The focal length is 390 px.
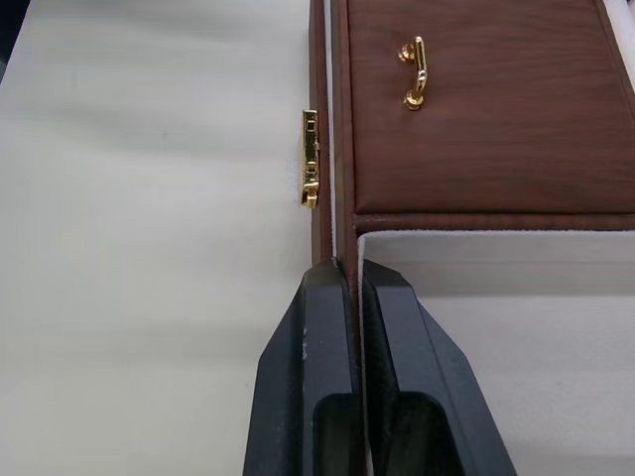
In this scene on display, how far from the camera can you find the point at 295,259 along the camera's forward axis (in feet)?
0.57

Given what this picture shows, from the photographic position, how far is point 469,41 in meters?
0.11

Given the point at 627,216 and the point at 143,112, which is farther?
the point at 143,112

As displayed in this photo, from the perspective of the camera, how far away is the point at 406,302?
71mm

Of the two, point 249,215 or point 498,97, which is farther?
point 249,215

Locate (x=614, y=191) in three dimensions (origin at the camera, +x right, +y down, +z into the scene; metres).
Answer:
(0.071, -0.011, 0.091)

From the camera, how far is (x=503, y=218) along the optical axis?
87mm

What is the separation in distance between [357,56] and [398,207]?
0.148 feet

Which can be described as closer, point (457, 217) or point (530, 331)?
point (457, 217)

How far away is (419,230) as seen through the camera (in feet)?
0.28

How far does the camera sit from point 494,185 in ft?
0.29

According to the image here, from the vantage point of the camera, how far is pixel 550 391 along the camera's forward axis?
0.343 ft

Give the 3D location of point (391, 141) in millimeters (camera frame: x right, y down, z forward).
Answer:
(18, -22, 91)

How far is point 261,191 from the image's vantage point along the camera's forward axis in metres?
0.18

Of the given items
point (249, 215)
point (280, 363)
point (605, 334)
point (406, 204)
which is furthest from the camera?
point (249, 215)

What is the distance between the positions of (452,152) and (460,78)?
0.93 inches

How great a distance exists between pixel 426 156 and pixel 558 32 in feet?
0.20

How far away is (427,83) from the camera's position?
0.10 meters

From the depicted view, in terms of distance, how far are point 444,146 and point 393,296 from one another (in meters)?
0.04

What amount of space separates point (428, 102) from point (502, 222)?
0.04m

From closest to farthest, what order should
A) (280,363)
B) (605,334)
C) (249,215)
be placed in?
(280,363) < (605,334) < (249,215)

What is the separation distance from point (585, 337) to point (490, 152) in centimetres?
6.2

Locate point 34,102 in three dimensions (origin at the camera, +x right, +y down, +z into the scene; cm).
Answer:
(-14.0, -6.7, 19.2)
